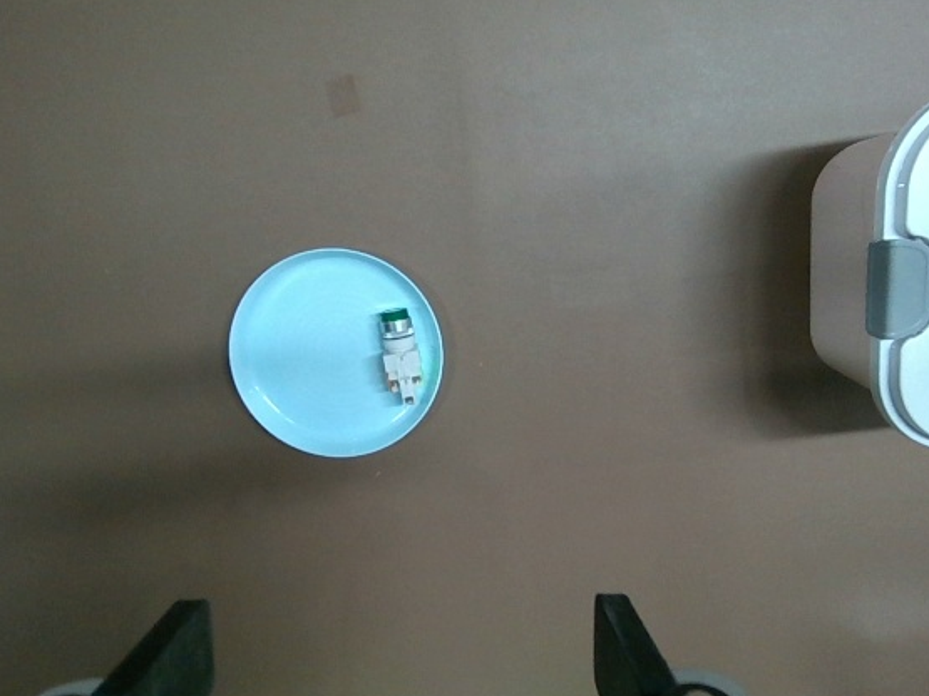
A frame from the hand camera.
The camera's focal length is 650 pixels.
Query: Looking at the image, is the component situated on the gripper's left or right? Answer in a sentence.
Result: The lateral correction needed for the component is to the left.
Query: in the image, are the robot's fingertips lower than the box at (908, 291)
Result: Yes.
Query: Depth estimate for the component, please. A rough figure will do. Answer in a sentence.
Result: The distance from the camera to the component is 21 in.
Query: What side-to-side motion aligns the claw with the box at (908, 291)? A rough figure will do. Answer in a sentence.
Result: The horizontal offset in the image from the tool tip to the box is 12 in right.
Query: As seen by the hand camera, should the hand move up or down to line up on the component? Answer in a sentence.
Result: In this camera frame, the fingers aim at the component once they move up.
